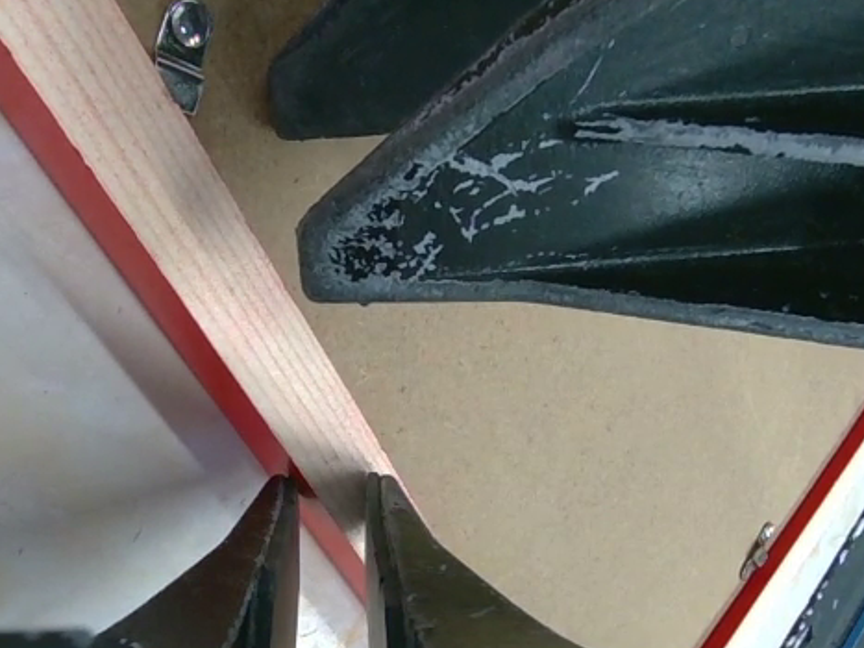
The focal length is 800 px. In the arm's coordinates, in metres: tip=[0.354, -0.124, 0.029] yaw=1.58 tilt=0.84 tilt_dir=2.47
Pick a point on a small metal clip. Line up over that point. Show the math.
Small metal clip: at (184, 24)
Going straight down, the gripper lands at: (331, 498)
Error right in the picture ≈ -0.023 m
Error up in the picture ≈ 0.080 m
Picture right, in the arm's axes = (cos(yaw), sin(yaw)) = (cos(1.58), sin(1.58)) = (-0.009, 1.000)
Picture up, in the arm's axes = (-sin(yaw), cos(yaw)) = (-1.000, -0.009)
Move = error right × picture right + error up × picture up = -0.023 × (-0.009, 1.000) + 0.080 × (-1.000, -0.009) = (-0.080, -0.024) m
Goal = tip + move = (0.354, -0.124) + (-0.080, -0.024) = (0.274, -0.148) m
Distance to move = √((-0.080)² + (-0.024)²) = 0.084 m
Already lined up (within 0.02 m)? 0.084 ≥ 0.02, so no
